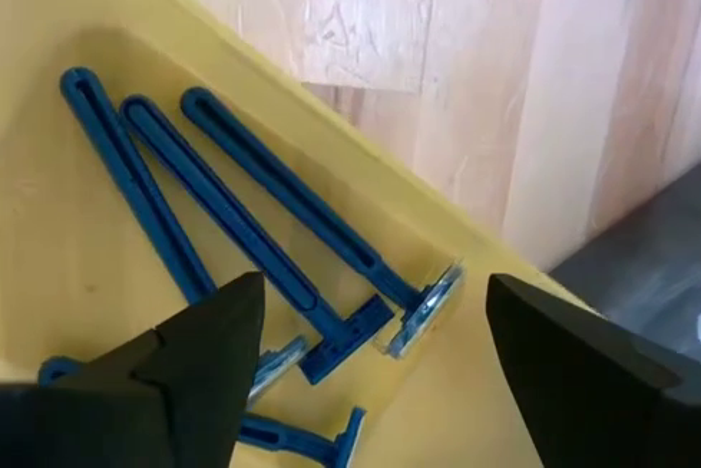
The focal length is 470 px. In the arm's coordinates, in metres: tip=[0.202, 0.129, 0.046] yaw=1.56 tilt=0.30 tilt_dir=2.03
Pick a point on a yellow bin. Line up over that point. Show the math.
Yellow bin: pixel (3, 224)
Going straight down, the gripper lands at: (321, 230)
Gap right in the image ≈ -0.097 m
Gap up in the image ≈ 0.007 m
Image right, in the arm's axes = (cos(yaw), sin(yaw)) = (cos(1.56), sin(1.56)) = (0.011, 1.000)
Image up, in the arm's axes = (-sin(yaw), cos(yaw)) = (-1.000, 0.011)
Move = gap right · image right + gap up · image up = -0.097 · (0.011, 1.000) + 0.007 · (-1.000, 0.011) = (-0.008, -0.097) m
New position = tip + move = (0.202, 0.129) + (-0.008, -0.097) = (0.194, 0.032) m
Length of the move = √((-0.008)² + (-0.097)²) = 0.097 m
Lined up to begin with (within 0.02 m)? 0.097 ≥ 0.02, so no
